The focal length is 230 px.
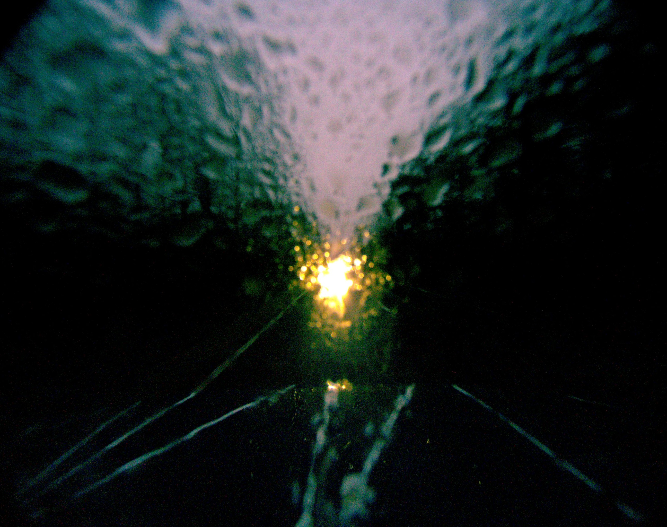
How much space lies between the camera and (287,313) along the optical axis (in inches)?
317

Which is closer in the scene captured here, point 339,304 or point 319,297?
point 339,304

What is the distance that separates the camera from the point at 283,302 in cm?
1070

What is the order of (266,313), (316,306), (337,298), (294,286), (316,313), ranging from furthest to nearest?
(294,286) > (337,298) > (316,306) > (266,313) > (316,313)

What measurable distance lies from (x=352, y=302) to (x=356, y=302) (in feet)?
0.77

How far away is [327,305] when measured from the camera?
9276 mm

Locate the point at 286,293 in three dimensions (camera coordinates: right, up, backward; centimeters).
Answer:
(-293, -170, -1426)

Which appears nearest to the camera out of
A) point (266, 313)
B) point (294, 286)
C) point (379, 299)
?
point (266, 313)

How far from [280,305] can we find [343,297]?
9.75 feet

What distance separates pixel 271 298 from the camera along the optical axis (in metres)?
12.4

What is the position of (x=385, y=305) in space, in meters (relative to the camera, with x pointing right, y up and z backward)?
(1.98, -1.51, -9.10)

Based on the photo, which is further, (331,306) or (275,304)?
(275,304)

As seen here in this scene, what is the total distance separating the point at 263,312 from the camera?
8.86 m

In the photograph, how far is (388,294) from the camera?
40.0ft

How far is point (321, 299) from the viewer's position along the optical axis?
35.8 feet

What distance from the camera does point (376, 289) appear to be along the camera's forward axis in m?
14.5

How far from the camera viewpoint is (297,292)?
14101 millimetres

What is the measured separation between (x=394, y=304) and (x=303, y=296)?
16.0 feet

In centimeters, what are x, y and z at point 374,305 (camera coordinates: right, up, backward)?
(152, -149, -895)

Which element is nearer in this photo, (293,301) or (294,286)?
(293,301)

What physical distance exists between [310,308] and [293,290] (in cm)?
735

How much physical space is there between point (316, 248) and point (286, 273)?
38.7 m

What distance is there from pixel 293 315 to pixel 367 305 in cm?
296
